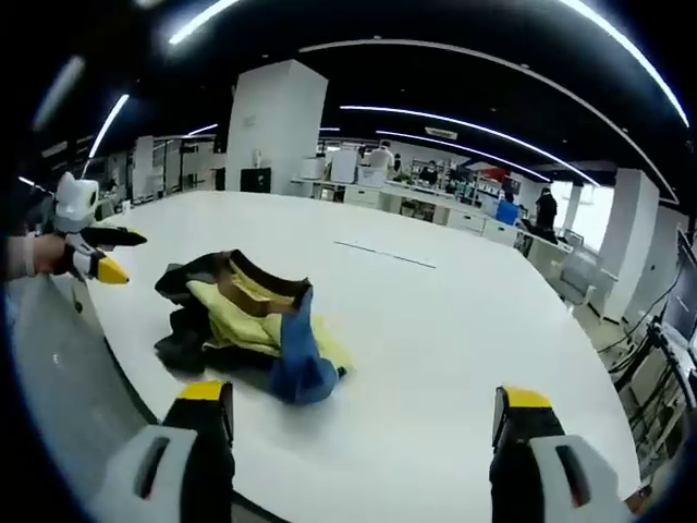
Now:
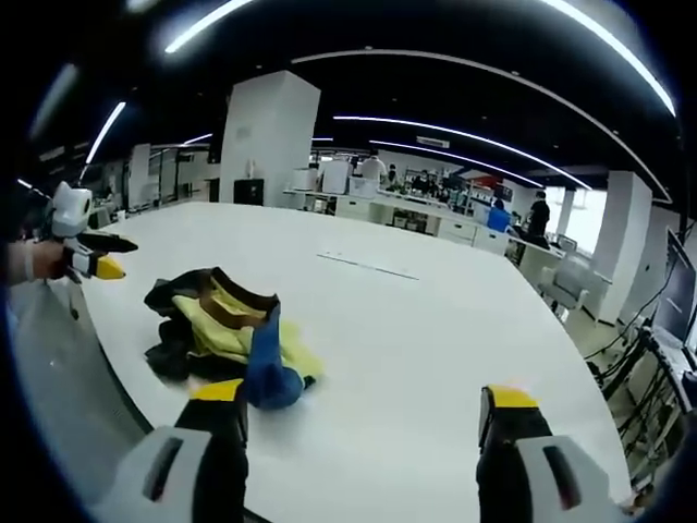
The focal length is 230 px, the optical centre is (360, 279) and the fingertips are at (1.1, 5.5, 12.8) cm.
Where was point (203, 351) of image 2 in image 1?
[222, 342]
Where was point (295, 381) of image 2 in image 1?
[330, 373]
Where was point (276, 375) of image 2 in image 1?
[314, 366]
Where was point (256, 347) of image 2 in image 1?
[287, 336]
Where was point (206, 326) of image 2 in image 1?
[226, 314]
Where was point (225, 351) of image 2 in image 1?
[249, 341]
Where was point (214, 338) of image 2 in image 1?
[235, 327]
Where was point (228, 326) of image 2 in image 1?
[251, 313]
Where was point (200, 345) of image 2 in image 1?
[219, 336]
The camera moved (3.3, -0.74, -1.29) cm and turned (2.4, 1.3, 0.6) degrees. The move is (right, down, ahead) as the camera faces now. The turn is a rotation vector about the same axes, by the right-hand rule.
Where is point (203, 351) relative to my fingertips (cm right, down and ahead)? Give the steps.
In image 1: (222, 342)
Lens distortion: too large to triangulate
Estimated depth ≈ 21.8 cm
Right of the camera ≈ -18.8 cm
Down from the camera ≈ 8.6 cm
Offset = (right, down, depth) − fingertips = (-18.8, 8.6, 21.8) − (1.1, 5.5, 12.8) = (-19.9, 3.1, 9.0) cm
Between the fingers? no
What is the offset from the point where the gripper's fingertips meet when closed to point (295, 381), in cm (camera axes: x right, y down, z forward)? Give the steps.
In image 1: (330, 373)
Lens distortion: too large to triangulate
Estimated depth ≈ 20.0 cm
Right of the camera ≈ -6.2 cm
Down from the camera ≈ 9.9 cm
Offset = (right, down, depth) − fingertips = (-6.2, 9.9, 20.0) − (1.1, 5.5, 12.8) = (-7.3, 4.4, 7.2) cm
Between the fingers? no
